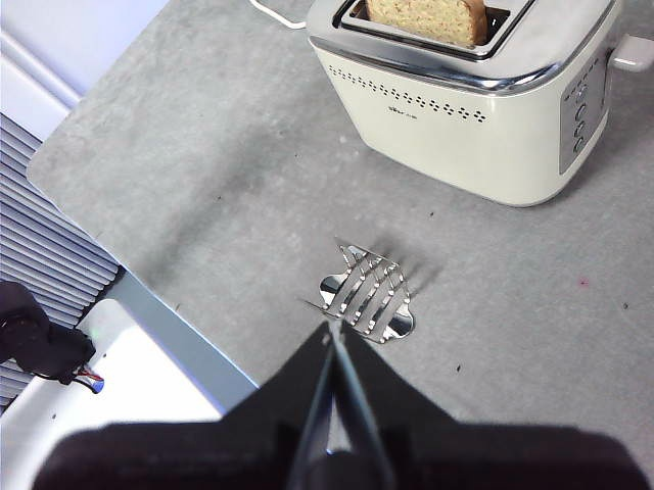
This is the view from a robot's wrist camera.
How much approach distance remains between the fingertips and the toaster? 240 millimetres.
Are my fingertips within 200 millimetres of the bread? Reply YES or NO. NO.
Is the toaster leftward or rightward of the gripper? Right.
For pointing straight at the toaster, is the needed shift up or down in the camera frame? Up.
